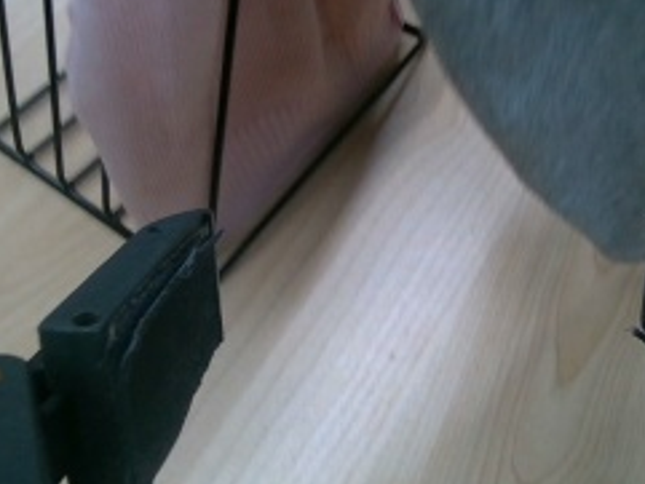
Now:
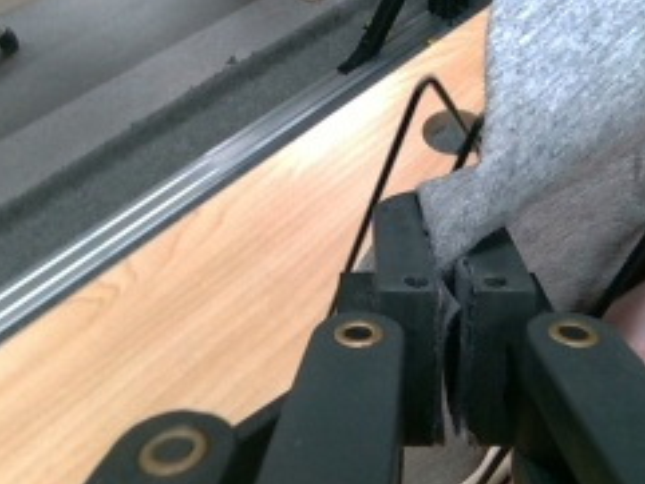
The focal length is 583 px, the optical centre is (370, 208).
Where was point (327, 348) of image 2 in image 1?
on the gripper
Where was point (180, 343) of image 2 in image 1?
out of view
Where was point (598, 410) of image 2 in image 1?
on the gripper
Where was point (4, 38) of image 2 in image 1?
out of view
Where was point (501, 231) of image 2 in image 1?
on the gripper
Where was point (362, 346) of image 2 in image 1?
on the gripper
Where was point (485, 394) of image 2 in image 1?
on the gripper
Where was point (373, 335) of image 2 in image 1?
on the gripper
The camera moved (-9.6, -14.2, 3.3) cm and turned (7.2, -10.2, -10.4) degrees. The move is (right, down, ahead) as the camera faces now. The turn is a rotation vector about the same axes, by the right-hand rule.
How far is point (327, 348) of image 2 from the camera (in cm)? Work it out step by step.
Match in image 1: it moves with the camera, so can't triangulate
Depth ≈ 6.8 cm
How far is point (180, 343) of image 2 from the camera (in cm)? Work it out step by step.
Match in image 1: out of view, so can't triangulate
Depth ≈ 34.0 cm
